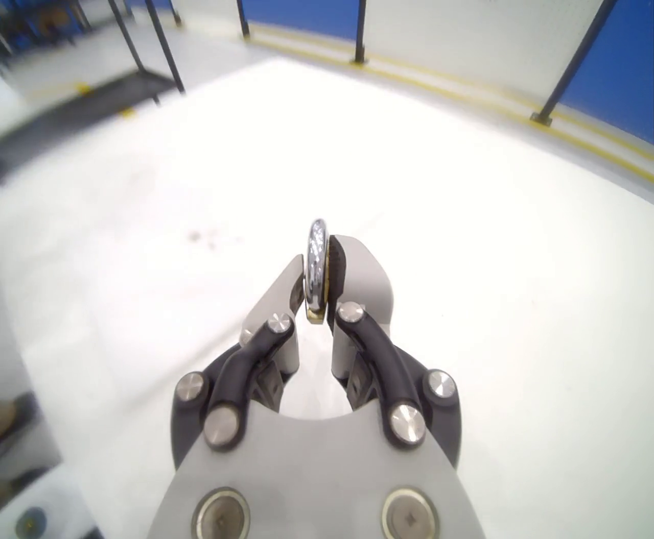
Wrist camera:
Q1. Which lies at the greater depth: point <435, 31> or point <493, 135>?
A1. point <435, 31>

Q2. what is distance of point <107, 68> to the camera
In m, please.
A2. approx. 2.132 m

Q3. What's the range from the camera to point <275, 143>, in m?
A3. approx. 0.343 m

Q4. Point <538, 270> is how far from the camera, in m?
A4. approx. 0.226 m

Q5. distance point <538, 270> and point <306, 135>
In m, please.
A5. approx. 0.326 m

Q6. Point <578, 176> is how far from the camera, in m?
A6. approx. 0.296 m

Q7. Point <306, 135> — depth, in m?
A7. approx. 0.354 m

